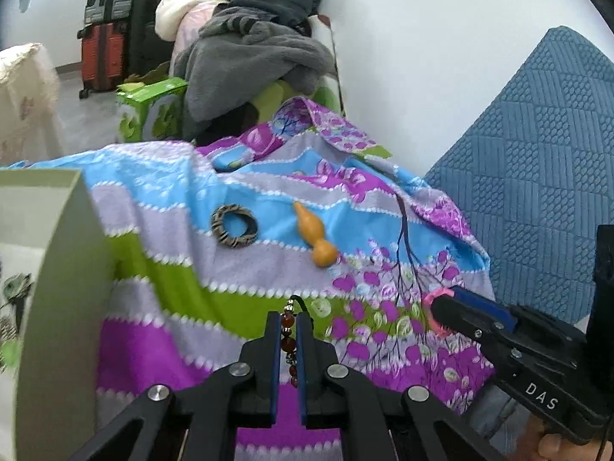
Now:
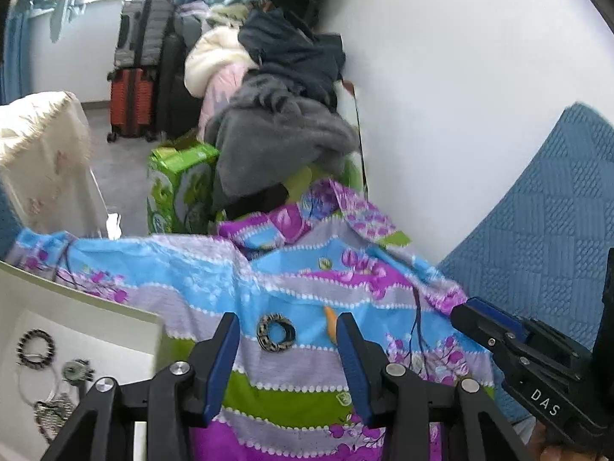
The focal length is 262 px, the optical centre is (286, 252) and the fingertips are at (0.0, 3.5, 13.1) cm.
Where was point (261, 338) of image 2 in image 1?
[215, 228]
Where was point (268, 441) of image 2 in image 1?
[221, 357]
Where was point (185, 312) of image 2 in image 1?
[130, 206]
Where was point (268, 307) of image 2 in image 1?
[226, 198]
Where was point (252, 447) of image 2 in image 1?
[202, 367]
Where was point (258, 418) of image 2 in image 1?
[207, 324]
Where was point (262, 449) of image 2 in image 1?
[213, 368]
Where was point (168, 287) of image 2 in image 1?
[114, 184]
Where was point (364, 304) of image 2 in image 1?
[341, 204]
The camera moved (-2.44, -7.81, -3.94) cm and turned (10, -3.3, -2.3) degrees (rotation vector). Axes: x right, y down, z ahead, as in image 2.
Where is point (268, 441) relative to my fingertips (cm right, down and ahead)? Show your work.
Same point in image 1: (221, 357)
Lens distortion: significant, but it mostly cancels in the depth
Corrected for the turn = (221, 357) rotated by (-10, 3.3, 2.3) degrees = (226, 410)
Disparity in x = 226 − 268 = -42 px
Pixels from centre = 226 − 286 = -60 px
Depth = (focal length × move right − pixels from centre × move ahead) ÷ disparity = (262 × (-2.44) − (-60) × (-3.94)) ÷ (-42) = (-639.28 − 236.4) ÷ (-42) = -875.68 ÷ (-42) = 20.8 cm
Right of the camera ≈ -1.8 cm
Down from the camera ≈ 18.5 cm
From the fingertips = (right, down, depth) − fingertips = (-1.8, 18.5, 20.8) − (0.0, 3.5, 13.1) = (-1.8, 15.0, 7.7) cm
Would the fingertips close on that exact spot? no
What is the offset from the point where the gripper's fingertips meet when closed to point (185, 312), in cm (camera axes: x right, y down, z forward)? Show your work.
Same point in image 1: (130, 206)
Lens distortion: too large to triangulate
Depth by eye ≈ 27.3 cm
Right of the camera ≈ -11.4 cm
Down from the camera ≈ 6.7 cm
From the fingertips = (right, down, depth) − fingertips = (-11.4, 6.7, 27.3) − (0.0, 3.5, 13.1) = (-11.4, 3.2, 14.2) cm
Would the fingertips close on that exact spot? no
